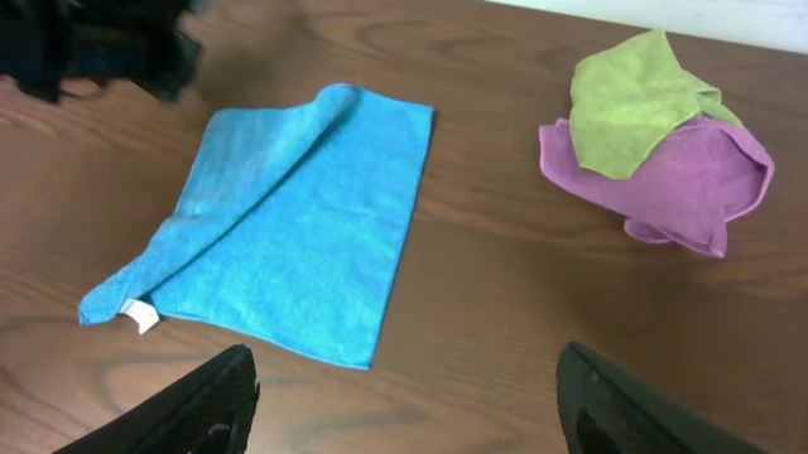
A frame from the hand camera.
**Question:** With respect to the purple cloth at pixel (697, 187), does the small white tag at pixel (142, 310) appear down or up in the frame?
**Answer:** Down

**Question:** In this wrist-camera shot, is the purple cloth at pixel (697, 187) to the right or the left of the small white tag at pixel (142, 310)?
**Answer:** Right

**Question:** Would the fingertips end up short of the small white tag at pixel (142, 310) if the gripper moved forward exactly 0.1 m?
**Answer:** Yes

